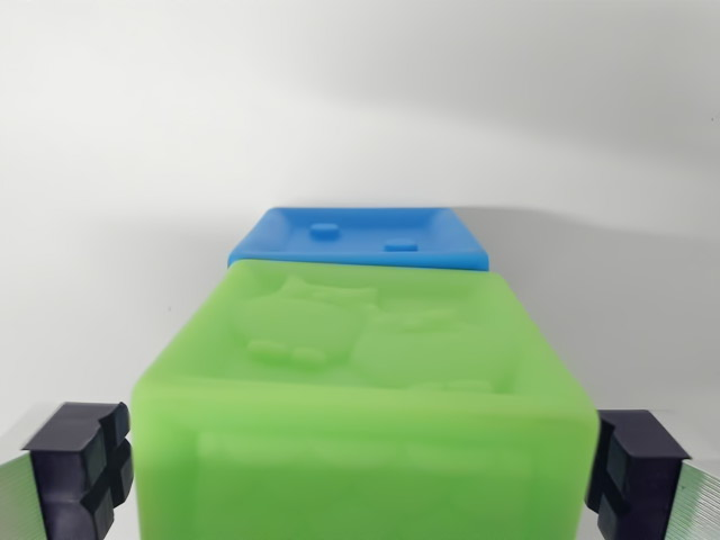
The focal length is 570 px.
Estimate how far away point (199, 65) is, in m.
0.156
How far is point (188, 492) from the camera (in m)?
0.071
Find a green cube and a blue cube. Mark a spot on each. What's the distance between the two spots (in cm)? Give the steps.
Green cube: pixel (331, 402), depth: about 6.8 cm
Blue cube: pixel (288, 241), depth: about 13.3 cm
Gap across the image: about 2.7 cm
Depth gap = 13.3 - 6.8 = 6.5 cm
Distance = sqrt(gap across the image^2 + depth gap^2) = sqrt(2.7^2 + 6.5^2) = 7.0 cm
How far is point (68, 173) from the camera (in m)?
0.164
